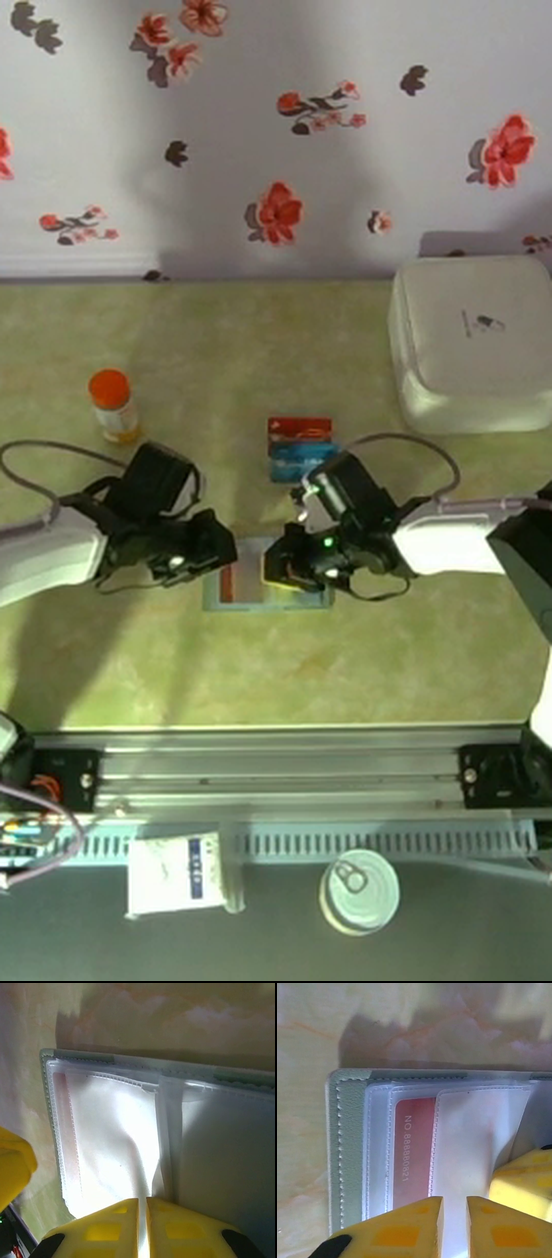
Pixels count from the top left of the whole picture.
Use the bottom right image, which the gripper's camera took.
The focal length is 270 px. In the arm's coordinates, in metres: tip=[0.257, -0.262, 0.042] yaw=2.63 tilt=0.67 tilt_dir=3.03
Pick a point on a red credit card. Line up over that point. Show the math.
Red credit card: at (412, 1151)
Spot straight below the gripper: (426, 1170)
Error right in the image: about -0.006 m
Error up in the image: about 0.010 m
Image right, in the arm's axes = (cos(yaw), sin(yaw)) = (cos(2.63), sin(2.63)) = (-0.872, 0.490)
Image up, in the arm's axes = (-sin(yaw), cos(yaw)) = (-0.490, -0.872)
Move = error right * image right + error up * image up = -0.006 * (-0.872, 0.490) + 0.010 * (-0.490, -0.872) = (0.000, -0.012) m
Goal = tip + move = (0.257, -0.262) + (0.000, -0.012) = (0.257, -0.274) m
Distance to move = sqrt(0.000^2 + (-0.012)^2) = 0.012 m
Lined up before the move (within 0.02 m)? 0.012 < 0.02, so yes
